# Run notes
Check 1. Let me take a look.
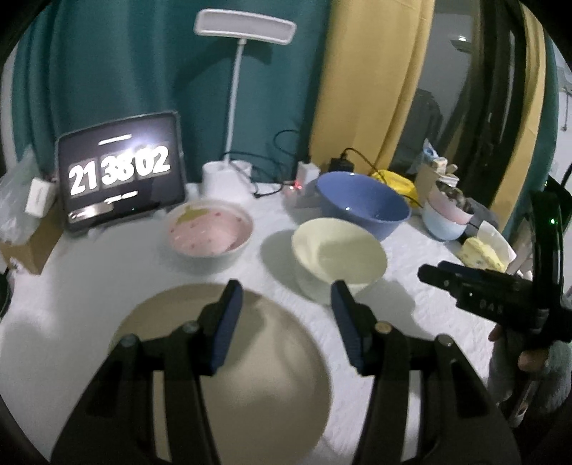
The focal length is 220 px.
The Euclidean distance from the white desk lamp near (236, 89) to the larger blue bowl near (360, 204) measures 310 mm.
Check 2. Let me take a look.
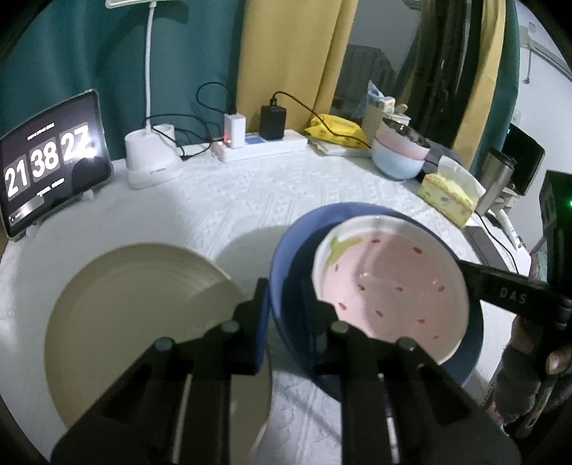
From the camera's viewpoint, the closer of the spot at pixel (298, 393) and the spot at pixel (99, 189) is the spot at pixel (298, 393).
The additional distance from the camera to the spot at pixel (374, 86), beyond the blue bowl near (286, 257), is 317 mm.
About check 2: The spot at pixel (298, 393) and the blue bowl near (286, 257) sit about 110 mm from each other.
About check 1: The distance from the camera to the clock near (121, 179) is 286 mm.
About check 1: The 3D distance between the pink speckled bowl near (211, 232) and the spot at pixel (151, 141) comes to 200 mm.
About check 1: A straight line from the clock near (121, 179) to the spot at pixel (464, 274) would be 497 mm long.
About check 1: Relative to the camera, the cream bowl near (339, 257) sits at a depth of 310 mm.
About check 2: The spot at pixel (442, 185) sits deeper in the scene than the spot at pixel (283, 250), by 191 mm.
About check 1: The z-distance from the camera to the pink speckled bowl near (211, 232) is 314 mm.
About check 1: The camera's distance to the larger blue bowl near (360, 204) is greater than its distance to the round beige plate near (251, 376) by 237 mm.
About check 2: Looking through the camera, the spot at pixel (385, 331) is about 149 mm away.
